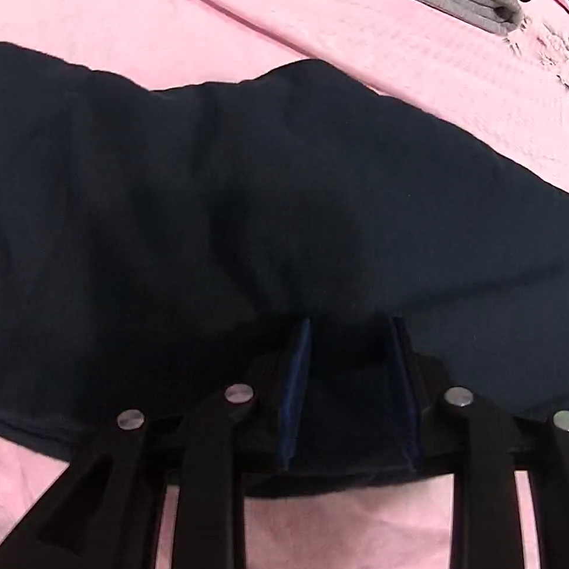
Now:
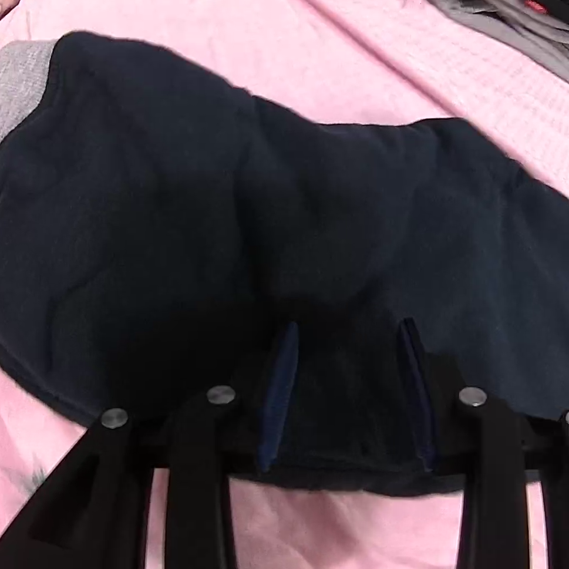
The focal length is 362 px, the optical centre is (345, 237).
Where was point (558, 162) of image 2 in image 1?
[455, 97]
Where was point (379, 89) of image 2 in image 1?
[233, 48]
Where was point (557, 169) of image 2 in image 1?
[455, 104]
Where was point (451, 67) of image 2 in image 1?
[322, 16]
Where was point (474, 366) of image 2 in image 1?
[333, 321]
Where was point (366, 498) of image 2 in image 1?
hidden
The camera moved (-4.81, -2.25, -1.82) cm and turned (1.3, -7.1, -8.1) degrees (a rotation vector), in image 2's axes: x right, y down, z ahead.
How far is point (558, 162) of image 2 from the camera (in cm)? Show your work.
Same point in image 1: (455, 97)
Lens distortion: too large to triangulate
Depth ~ 25.3 cm
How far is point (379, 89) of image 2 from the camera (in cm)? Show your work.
Same point in image 1: (233, 48)
Lens distortion: too large to triangulate
Depth ~ 21.2 cm
